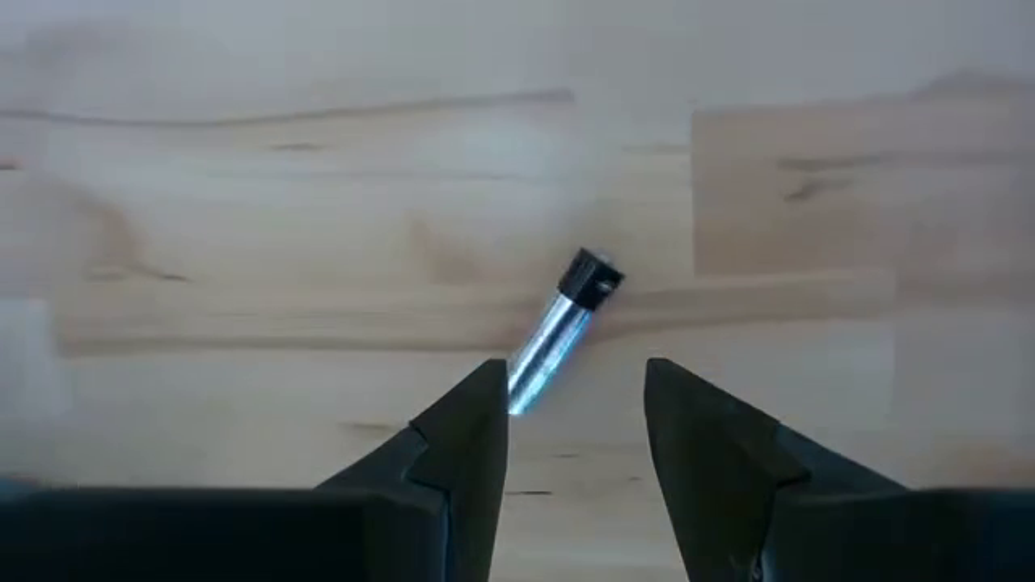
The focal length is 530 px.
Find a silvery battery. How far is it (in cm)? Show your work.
Pixel: (555, 333)
Edges: (539, 323), (573, 348)
Size in the image = √((573 - 539)² + (348 - 323)²) = 42 px
Real size ≈ 1.2 cm
Depth = focal length · real size / size in the image = 530 · 1.2 / 42 = 15.1 cm
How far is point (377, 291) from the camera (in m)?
0.161
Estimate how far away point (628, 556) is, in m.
0.159
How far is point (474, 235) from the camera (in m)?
0.153
